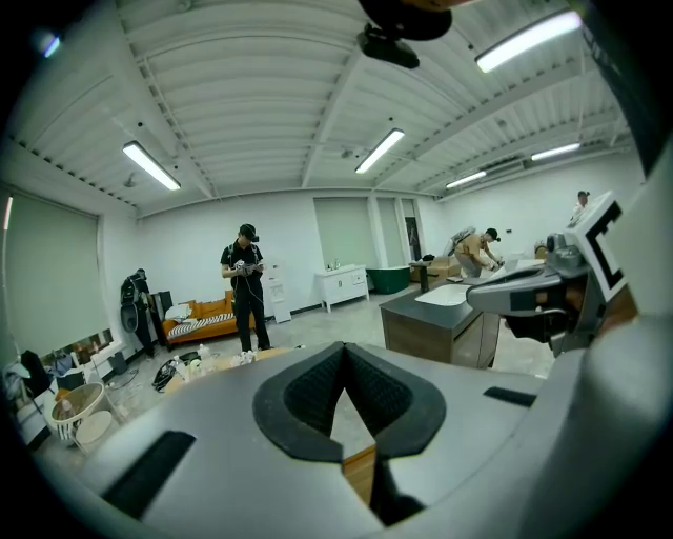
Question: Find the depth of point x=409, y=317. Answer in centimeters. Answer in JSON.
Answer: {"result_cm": 71.5}

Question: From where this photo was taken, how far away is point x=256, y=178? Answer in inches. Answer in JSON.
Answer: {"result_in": 102.2}

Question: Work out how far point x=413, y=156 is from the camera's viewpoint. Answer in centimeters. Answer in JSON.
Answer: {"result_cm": 250.7}

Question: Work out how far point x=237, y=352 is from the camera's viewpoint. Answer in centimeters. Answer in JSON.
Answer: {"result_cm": 180.0}

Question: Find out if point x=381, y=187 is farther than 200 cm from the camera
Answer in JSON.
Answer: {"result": true}

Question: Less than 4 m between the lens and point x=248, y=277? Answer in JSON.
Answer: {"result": true}

